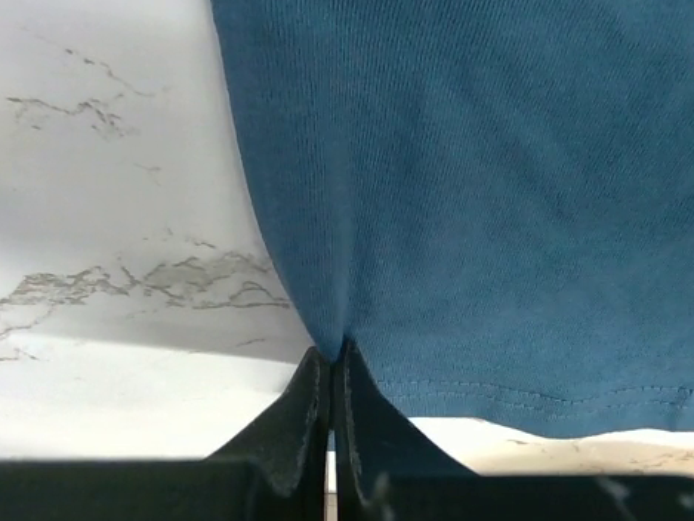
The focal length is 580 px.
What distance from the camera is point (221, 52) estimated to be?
9.4 cm

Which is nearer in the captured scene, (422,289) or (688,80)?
(688,80)

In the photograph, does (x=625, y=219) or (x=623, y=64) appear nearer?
(x=623, y=64)

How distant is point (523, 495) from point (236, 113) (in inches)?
3.33

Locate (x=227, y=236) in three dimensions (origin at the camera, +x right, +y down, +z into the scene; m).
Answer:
(-0.025, -0.005, 0.121)

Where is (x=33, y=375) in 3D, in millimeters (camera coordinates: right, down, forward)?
(-86, 31, 155)

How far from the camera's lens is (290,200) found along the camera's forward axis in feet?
0.376

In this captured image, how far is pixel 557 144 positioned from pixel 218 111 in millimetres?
62

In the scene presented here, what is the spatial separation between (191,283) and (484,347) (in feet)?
0.247

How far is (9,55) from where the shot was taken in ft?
0.307

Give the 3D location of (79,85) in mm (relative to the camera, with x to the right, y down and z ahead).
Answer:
(-45, -29, 97)

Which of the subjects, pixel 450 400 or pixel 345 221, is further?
pixel 450 400

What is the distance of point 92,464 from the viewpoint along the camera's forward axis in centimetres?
3.4

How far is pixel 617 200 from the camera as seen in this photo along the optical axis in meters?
0.118

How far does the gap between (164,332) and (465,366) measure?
7.9cm

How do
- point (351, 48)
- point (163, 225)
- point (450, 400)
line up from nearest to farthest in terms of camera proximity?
1. point (351, 48)
2. point (163, 225)
3. point (450, 400)

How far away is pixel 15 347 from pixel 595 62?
14.7cm

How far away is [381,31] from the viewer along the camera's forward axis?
9.4cm

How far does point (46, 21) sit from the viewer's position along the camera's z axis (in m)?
0.090

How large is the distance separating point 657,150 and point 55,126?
11.1 centimetres

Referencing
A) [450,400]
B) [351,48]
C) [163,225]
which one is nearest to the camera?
[351,48]

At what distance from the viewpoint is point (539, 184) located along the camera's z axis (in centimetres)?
11.5

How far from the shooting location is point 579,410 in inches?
6.75
